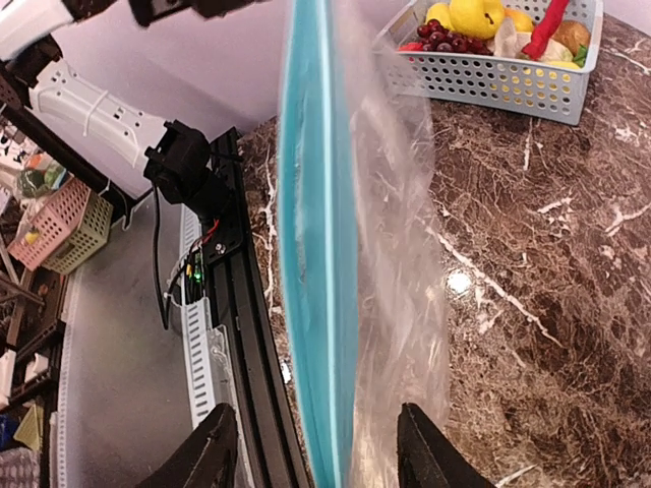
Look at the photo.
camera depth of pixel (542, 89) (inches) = 12
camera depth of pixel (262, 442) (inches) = 12
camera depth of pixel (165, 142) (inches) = 15
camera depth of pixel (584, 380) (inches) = 8
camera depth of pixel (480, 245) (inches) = 12
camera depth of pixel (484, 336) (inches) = 10
